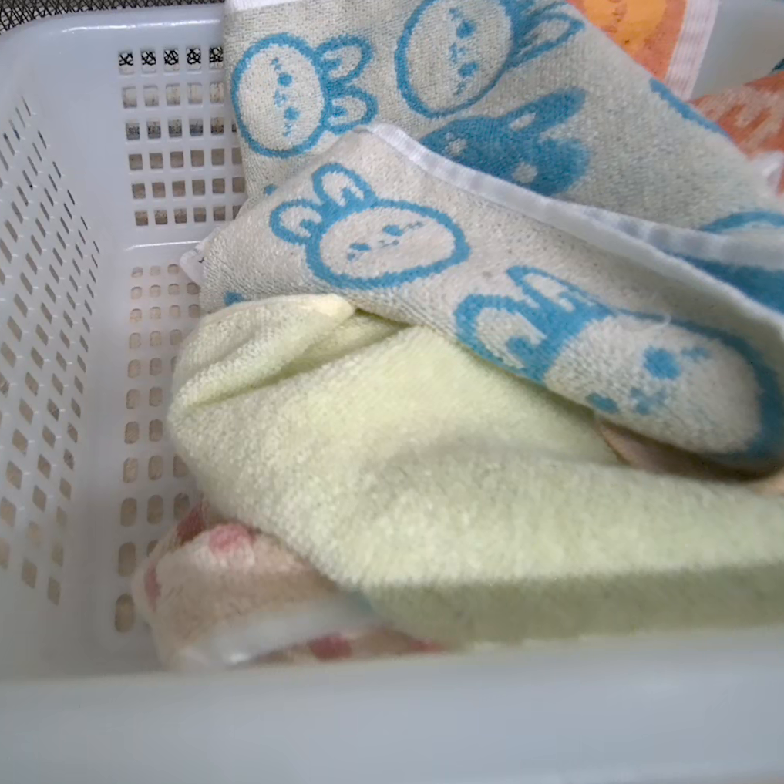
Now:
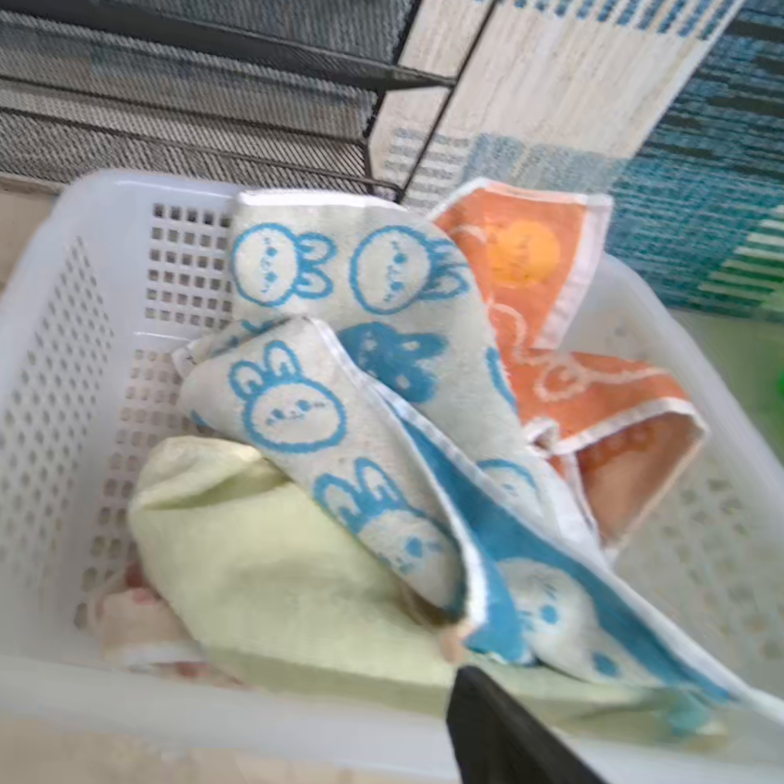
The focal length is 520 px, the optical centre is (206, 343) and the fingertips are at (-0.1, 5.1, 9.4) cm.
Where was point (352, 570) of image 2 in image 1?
[550, 437]
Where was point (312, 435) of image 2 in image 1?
[424, 258]
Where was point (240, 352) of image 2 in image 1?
[279, 195]
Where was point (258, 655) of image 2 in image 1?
[474, 581]
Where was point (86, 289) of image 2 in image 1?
[48, 176]
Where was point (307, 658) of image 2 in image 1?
[568, 567]
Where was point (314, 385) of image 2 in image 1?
[399, 205]
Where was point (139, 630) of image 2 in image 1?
[235, 595]
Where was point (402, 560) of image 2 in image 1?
[642, 390]
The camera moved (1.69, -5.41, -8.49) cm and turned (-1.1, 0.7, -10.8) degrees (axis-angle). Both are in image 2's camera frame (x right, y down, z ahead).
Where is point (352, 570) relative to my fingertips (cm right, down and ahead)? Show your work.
Match in image 1: (550, 437)
Lens distortion: small
Without the rotation = (550, 437) rotated by (1.1, -0.7, 10.8) degrees = (517, 487)
Disparity in x = 517 − 352 = 165 px
Pixels from centre = 517 − 206 = 311 px
Depth = (focal length × move right − pixels from centre × move ahead) ÷ disparity = (520 × 1.69 − 311 × (-8.49)) ÷ 165 = (878.8 − (-2640.39)) ÷ 165 = 3519.19 ÷ 165 = 21.3 cm
Right of the camera ≈ 6.0 cm
Down from the camera ≈ 8.7 cm
Offset = (right, down, depth) − fingertips = (6.0, 8.7, 21.3) − (-0.1, 5.1, 9.4) = (6.1, 3.6, 11.9) cm
Between the fingers? no
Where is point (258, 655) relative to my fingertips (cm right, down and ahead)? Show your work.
Match in image 1: (474, 581)
Lens distortion: small
Without the rotation = (474, 581) rotated by (1.1, -0.7, 10.8) degrees = (416, 612)
Disparity in x = 416 − 258 = 158 px
Pixels from centre = 416 − 206 = 210 px
Depth = (focal length × move right − pixels from centre × move ahead) ÷ disparity = (520 × 1.69 − 210 × (-8.49)) ÷ 158 = (878.8 − (-1782.9)) ÷ 158 = 2661.7 ÷ 158 = 16.8 cm
Right of the camera ≈ 1.7 cm
Down from the camera ≈ 9.5 cm
Offset = (right, down, depth) − fingertips = (1.7, 9.5, 16.8) − (-0.1, 5.1, 9.4) = (1.8, 4.4, 7.4) cm
Between the fingers? no
